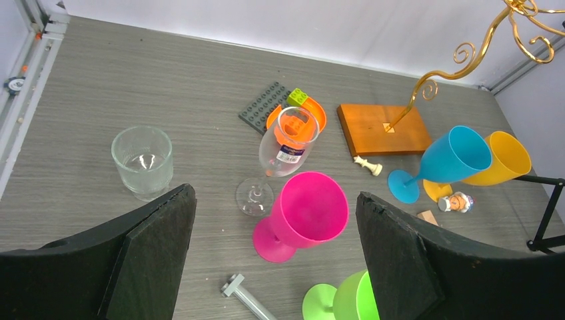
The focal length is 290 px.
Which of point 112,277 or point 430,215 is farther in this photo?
point 430,215

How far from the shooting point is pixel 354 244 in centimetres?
49.9

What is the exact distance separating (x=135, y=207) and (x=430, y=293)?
1.418ft

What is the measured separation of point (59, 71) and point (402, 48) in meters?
0.74

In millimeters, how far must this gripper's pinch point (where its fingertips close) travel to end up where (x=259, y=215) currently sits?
332

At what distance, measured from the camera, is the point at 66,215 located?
1.281 ft

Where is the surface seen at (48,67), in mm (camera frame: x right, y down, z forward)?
(-398, -160, 485)

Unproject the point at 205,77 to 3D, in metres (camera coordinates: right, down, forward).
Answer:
(-0.154, -0.167, 0.575)

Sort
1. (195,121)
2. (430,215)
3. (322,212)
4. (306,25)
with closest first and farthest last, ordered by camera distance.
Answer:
(322,212) → (195,121) → (430,215) → (306,25)

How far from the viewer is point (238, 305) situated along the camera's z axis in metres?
0.40

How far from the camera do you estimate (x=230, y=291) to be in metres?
0.38

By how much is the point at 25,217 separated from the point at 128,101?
0.751 ft

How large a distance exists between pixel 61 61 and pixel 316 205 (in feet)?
1.65

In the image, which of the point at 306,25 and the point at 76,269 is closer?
the point at 76,269

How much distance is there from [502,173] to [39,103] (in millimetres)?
757

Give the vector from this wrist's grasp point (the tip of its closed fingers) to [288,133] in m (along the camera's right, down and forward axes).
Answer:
(0.010, -0.049, 0.173)

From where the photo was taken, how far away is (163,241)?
107mm

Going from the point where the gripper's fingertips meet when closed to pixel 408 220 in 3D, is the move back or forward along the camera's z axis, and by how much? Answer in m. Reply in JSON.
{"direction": "back", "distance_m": 0.051}

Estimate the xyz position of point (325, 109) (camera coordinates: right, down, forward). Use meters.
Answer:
(0.094, -0.111, 0.630)

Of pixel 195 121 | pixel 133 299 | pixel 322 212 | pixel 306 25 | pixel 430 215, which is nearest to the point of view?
pixel 133 299

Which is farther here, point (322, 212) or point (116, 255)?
point (322, 212)

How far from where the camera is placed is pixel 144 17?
0.58 meters

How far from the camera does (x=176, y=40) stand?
1.957 feet

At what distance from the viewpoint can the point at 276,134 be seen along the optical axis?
304 millimetres

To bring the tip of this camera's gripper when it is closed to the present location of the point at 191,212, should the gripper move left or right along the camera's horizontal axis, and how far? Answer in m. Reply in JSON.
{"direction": "left", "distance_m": 0.041}

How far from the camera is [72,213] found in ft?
1.29

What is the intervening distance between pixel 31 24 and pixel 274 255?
621mm
